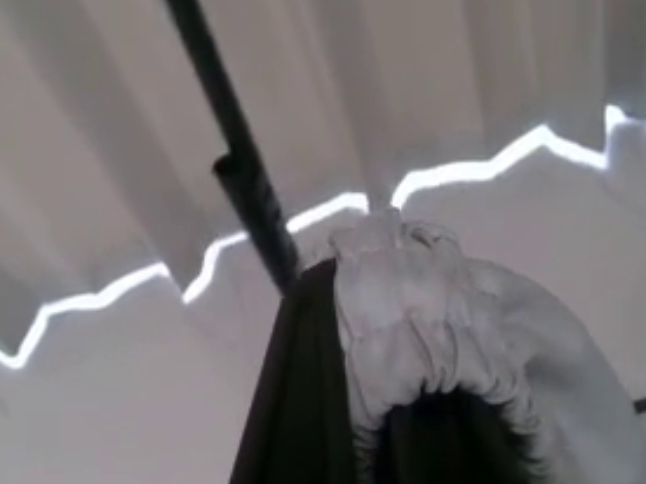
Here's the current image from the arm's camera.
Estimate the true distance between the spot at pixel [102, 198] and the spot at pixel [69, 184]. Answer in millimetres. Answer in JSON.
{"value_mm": 66}
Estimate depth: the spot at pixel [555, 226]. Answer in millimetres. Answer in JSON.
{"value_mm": 1423}
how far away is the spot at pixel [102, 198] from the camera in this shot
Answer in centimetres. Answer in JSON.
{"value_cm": 141.7}
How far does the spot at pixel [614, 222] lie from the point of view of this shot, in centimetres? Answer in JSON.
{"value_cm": 139.8}
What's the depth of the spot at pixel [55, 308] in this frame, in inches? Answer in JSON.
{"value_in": 62.6}
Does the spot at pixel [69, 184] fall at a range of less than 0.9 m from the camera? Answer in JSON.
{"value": false}
